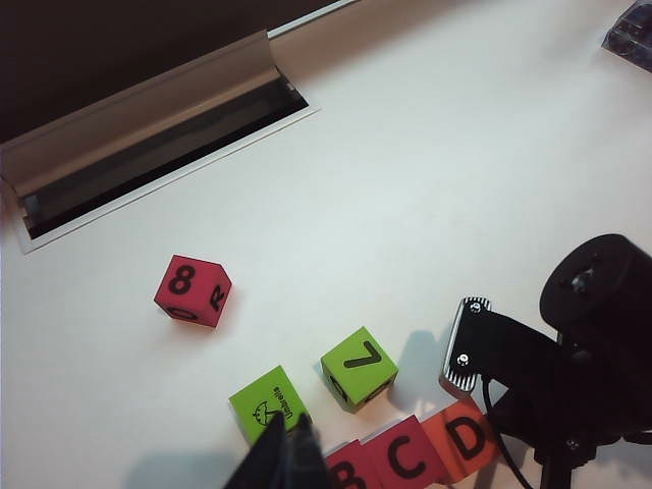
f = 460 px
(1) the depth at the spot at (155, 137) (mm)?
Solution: Looks like 607 mm.
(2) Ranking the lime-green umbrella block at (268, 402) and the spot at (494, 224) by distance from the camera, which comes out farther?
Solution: That's the spot at (494, 224).
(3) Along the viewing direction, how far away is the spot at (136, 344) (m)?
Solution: It's about 0.476 m away.
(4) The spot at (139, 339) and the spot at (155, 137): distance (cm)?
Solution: 27.4 cm or so.
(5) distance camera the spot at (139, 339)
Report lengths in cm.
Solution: It's 47.8 cm away.
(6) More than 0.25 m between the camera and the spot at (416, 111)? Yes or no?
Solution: yes
